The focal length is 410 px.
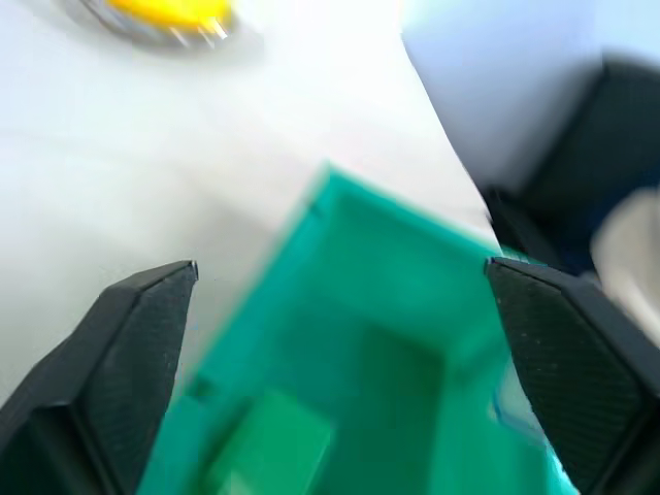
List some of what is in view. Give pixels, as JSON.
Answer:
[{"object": "green block", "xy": [270, 448]}]

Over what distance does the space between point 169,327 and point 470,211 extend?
1.135 ft

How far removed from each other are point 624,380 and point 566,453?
0.064 feet

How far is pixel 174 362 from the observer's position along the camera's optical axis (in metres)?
0.087

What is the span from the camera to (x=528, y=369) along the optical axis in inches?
3.23

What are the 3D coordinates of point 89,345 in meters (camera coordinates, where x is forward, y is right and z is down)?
(0.061, -0.036, 0.015)

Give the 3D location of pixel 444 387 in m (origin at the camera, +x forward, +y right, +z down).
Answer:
(0.221, 0.065, 0.077)

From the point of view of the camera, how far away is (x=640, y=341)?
0.062m

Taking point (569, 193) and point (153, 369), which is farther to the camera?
point (569, 193)

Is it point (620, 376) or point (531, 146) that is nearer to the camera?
point (620, 376)

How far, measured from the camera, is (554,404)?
73 mm

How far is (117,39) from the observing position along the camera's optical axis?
36.1 centimetres

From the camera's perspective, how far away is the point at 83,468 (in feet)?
0.193

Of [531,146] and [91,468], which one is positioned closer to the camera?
[91,468]

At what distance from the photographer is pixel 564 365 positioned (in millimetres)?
71

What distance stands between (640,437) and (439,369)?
0.176 meters

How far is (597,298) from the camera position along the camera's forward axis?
0.071 metres
